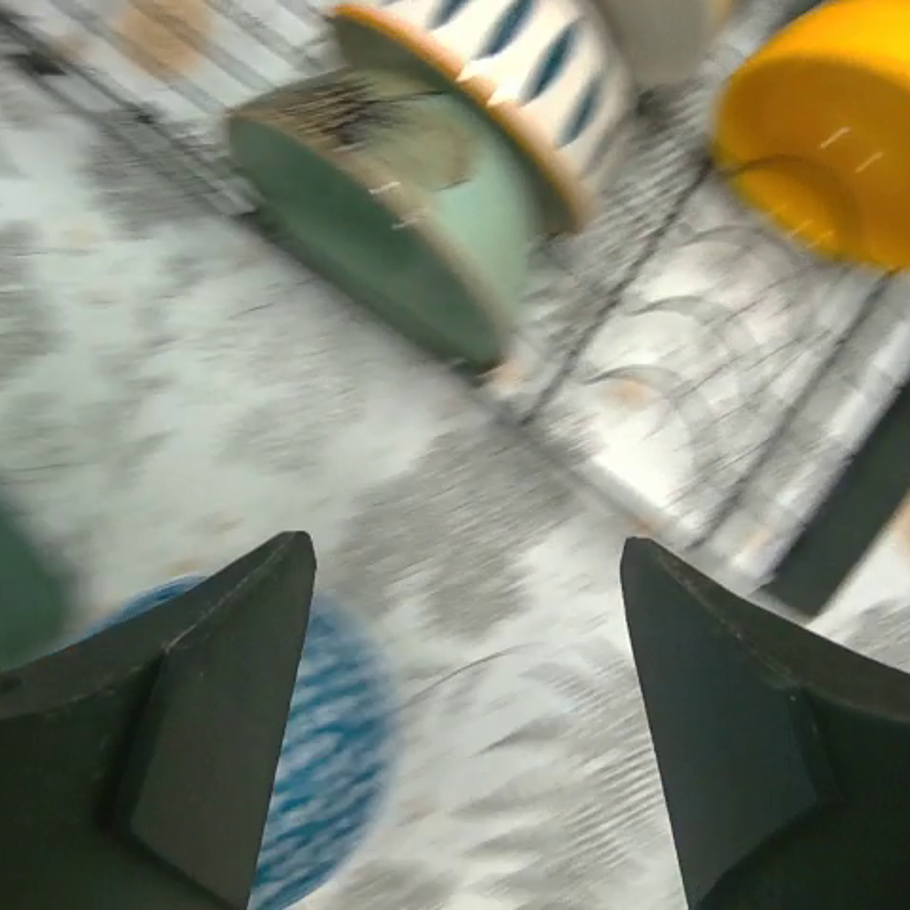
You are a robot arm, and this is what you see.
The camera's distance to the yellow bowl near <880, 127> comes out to 24 cm.
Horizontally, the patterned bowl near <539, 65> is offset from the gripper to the right.
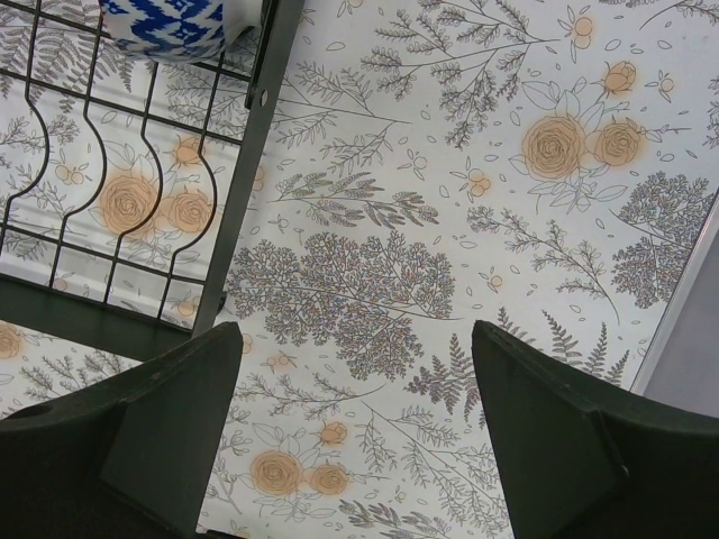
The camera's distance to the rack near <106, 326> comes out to 26 cm.
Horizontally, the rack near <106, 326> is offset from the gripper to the left.
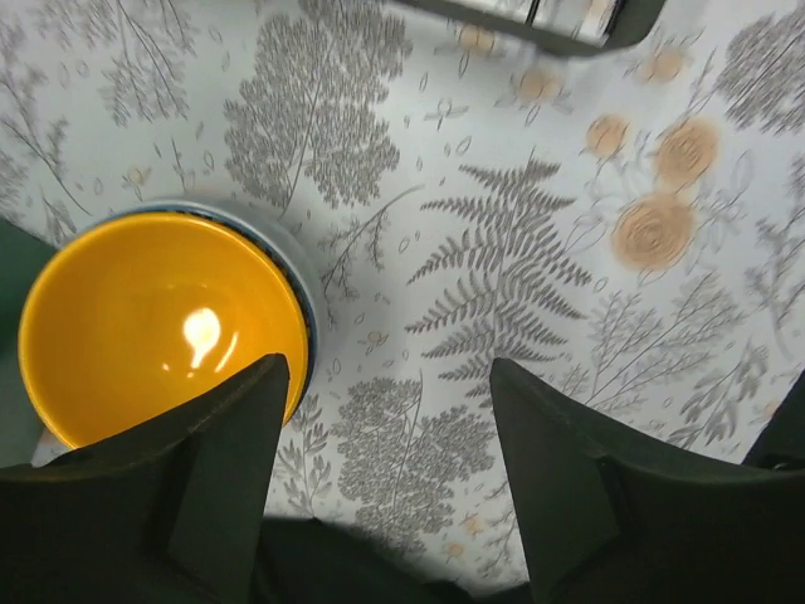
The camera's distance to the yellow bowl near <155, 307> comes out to 23 cm.
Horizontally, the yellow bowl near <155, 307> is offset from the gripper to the left.
